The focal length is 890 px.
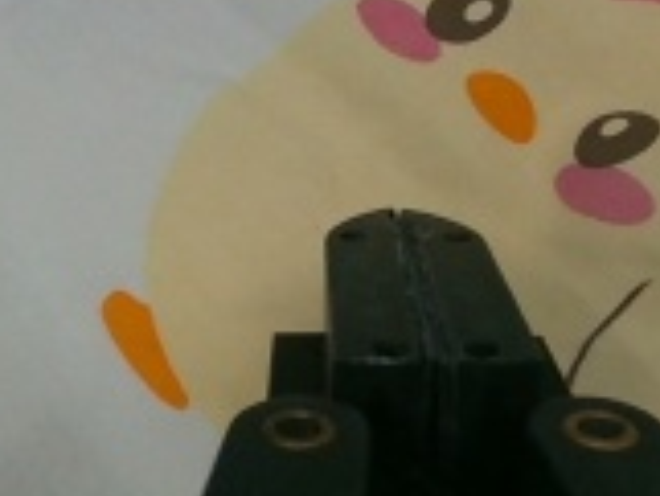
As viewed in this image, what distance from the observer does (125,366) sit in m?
0.111

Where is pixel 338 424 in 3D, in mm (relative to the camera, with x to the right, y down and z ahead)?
(1, 14, 73)

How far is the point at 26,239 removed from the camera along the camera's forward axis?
12.1 centimetres

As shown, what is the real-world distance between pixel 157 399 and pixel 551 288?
4.8 centimetres

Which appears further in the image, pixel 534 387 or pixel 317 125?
pixel 317 125

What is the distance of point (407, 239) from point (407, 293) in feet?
0.038

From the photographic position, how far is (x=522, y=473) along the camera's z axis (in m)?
0.075

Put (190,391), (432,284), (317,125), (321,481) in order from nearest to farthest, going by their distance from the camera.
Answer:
(321,481) < (432,284) < (190,391) < (317,125)

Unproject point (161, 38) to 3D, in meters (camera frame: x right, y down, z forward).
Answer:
(-0.026, -0.033, 0.139)

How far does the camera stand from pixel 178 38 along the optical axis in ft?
0.456

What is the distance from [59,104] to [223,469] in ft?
0.271

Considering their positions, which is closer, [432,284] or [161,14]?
[432,284]

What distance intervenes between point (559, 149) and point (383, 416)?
2.41 inches

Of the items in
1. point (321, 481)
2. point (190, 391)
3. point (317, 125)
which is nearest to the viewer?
point (321, 481)

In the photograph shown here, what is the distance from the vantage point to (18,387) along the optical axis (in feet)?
0.359

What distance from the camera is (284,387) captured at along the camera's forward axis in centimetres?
8.4

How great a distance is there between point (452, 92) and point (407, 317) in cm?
5.7

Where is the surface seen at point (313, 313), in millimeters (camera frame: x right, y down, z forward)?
(-2, 8, 103)

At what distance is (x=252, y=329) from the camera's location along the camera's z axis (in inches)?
4.43

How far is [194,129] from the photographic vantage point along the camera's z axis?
130mm

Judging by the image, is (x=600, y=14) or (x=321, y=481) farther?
(x=600, y=14)

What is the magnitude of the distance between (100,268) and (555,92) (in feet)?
0.227

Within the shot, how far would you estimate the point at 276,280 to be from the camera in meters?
0.116
